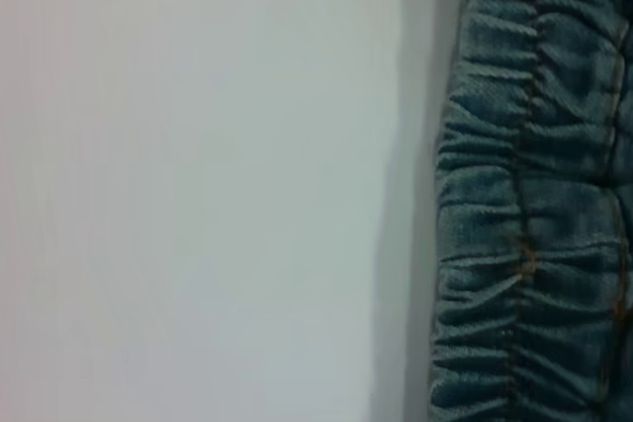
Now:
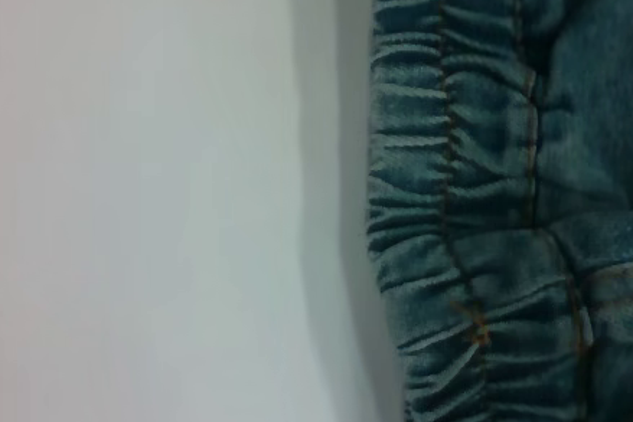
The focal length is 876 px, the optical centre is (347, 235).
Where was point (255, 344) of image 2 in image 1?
[340, 265]
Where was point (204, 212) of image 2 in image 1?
[300, 130]
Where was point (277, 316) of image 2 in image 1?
[362, 240]
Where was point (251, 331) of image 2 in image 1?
[336, 252]
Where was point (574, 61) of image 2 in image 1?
out of view
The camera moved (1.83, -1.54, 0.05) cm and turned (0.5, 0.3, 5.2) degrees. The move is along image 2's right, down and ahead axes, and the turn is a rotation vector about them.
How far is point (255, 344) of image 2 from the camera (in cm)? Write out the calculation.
Match in image 1: (340, 265)
Lens distortion: small
Corrected for the turn = (340, 265) rotated by (-0.5, -0.3, -5.2) degrees = (339, 273)
Parallax in x = 339 - 255 = 84 px
Pixels from centre = 339 - 347 = -8 px
Depth = (focal length × move right - pixels from centre × move ahead) / parallax = (876 × 1.83 - (-8) × 0.05) / 84 = (1603.08 - (-0.4)) / 84 = 1603.48 / 84 = 19.1 cm
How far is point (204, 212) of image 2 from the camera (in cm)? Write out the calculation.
Match in image 1: (300, 130)
Lens distortion: small
Corrected for the turn = (300, 130) rotated by (-0.5, -0.3, -5.2) degrees = (286, 143)
Parallax in x = 286 - 204 = 82 px
Pixels from centre = 286 - 347 = -61 px
Depth = (focal length × move right - pixels from centre × move ahead) / parallax = (876 × 1.83 - (-61) × 0.05) / 82 = (1603.08 - (-3.05)) / 82 = 1606.13 / 82 = 19.6 cm
